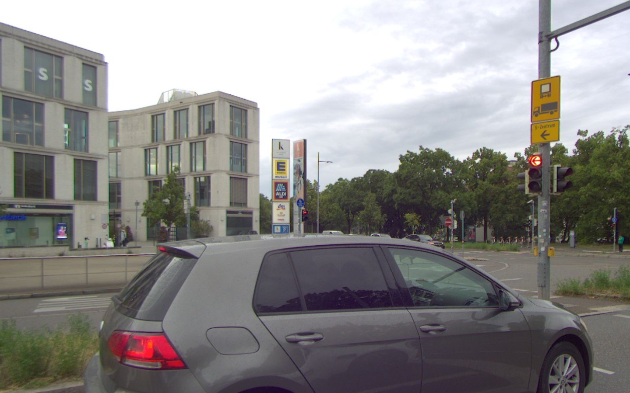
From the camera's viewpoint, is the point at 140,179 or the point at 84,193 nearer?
the point at 84,193

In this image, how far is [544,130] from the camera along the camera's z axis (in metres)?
9.32

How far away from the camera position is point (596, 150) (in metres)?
48.3

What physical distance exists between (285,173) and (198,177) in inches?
702

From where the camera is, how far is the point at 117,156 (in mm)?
66890

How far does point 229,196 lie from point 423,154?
2821cm

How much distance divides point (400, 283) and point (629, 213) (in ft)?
175

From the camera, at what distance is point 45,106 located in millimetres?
35840

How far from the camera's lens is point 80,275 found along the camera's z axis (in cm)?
1531

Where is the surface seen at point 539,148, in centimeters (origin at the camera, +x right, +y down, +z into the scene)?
(2887, -592, 5470)

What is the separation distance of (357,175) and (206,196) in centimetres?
3210

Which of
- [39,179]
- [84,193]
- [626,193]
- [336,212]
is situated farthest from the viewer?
[336,212]

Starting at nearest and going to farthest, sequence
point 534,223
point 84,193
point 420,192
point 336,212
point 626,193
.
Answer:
point 84,193, point 626,193, point 534,223, point 420,192, point 336,212

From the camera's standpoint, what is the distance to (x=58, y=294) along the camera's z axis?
11458 mm

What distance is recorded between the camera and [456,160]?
198 ft

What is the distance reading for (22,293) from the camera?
37.9 ft

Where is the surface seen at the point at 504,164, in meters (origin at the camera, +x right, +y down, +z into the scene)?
(31.31, -5.03, 70.38)

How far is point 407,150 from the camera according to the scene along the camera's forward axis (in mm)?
63705

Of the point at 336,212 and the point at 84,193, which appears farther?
the point at 336,212

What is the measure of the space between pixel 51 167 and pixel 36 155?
4.17 feet

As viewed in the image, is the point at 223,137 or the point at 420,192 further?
the point at 420,192

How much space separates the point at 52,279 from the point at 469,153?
68787 mm

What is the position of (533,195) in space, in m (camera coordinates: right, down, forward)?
(32.94, -0.15, 63.55)
